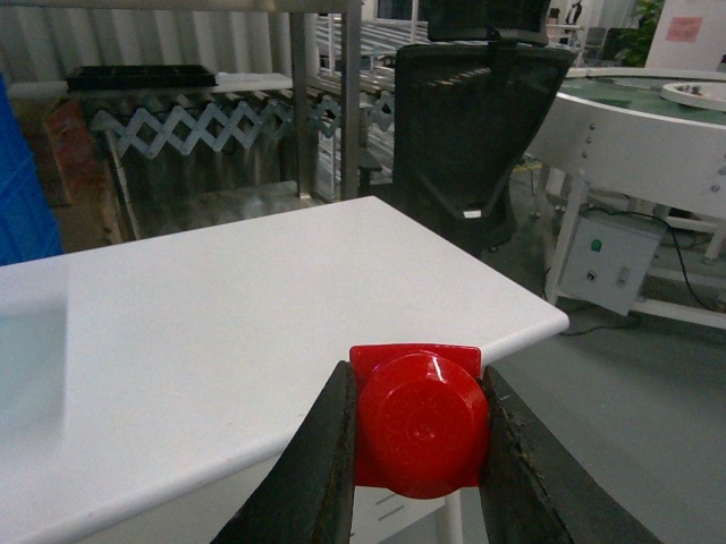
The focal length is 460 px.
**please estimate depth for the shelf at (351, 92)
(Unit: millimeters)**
1138

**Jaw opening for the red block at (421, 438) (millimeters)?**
25

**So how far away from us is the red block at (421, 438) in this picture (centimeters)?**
8.5

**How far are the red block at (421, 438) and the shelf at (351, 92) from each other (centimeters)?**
117.0

